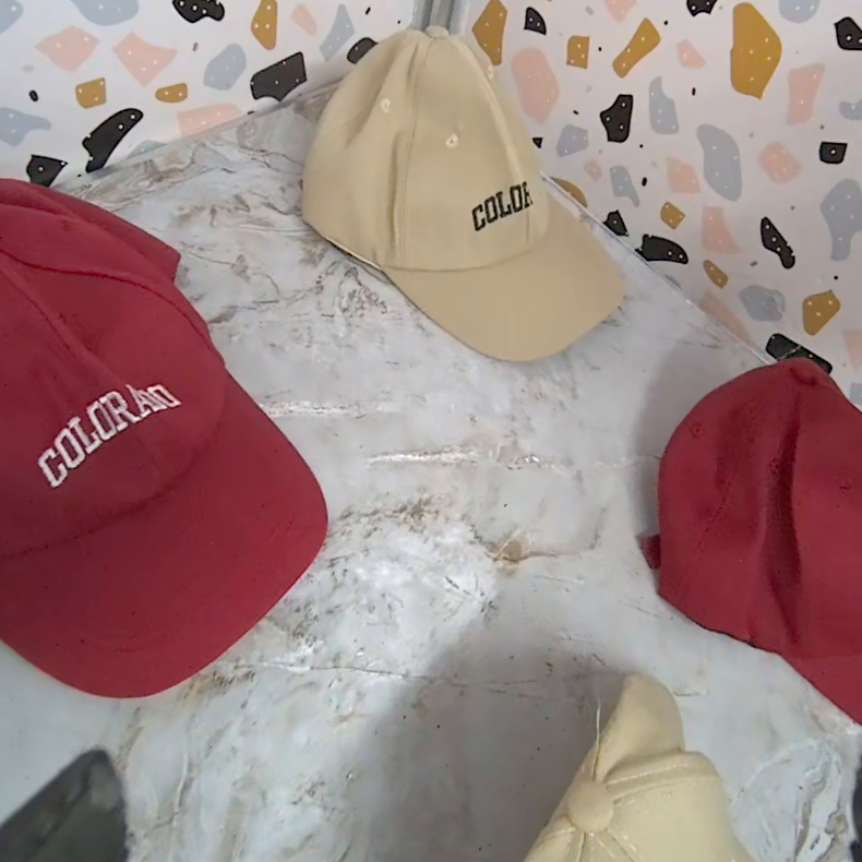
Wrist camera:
1. Does the corner tan cap at pixel (427, 195) measure wider than 300 millimetres across? (Y/N)
N
2. Is the red cap at pixel (12, 428) nearer the camera than the corner tan cap at pixel (427, 195), or is it the reverse?
red cap
3. So how long's the corner tan cap at pixel (427, 195) (millimeters)? Just the number.
229
